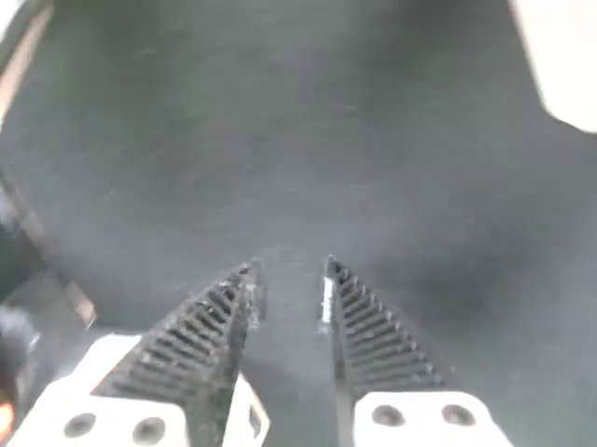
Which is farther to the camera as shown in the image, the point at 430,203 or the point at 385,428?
the point at 430,203

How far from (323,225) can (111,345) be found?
0.118 metres

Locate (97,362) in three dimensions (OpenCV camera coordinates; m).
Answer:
(-0.093, 0.069, 0.202)

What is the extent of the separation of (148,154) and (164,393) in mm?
128

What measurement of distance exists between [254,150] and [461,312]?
141mm

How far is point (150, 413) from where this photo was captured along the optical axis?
75 millimetres

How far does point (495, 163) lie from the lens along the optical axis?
20.5 cm

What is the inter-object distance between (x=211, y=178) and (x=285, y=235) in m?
0.045

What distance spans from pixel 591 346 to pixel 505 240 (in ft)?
0.314

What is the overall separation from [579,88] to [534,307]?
0.382 feet

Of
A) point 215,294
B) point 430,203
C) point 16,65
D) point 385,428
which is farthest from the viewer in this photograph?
point 430,203

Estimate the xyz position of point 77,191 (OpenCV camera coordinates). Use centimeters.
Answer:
(-9.6, -1.2, 19.0)

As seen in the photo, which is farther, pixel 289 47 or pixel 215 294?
pixel 289 47

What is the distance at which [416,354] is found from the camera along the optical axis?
9.4 cm

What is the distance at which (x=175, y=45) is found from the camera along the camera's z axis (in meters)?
0.175

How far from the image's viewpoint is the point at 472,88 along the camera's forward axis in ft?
0.632

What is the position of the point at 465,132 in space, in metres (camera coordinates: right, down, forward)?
(0.081, -0.040, 0.199)

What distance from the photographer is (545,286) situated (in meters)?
0.230

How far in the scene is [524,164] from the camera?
0.678 feet

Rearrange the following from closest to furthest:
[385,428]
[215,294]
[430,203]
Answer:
[385,428] → [215,294] → [430,203]

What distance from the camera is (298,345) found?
0.226m

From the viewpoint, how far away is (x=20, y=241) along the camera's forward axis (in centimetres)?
19.1
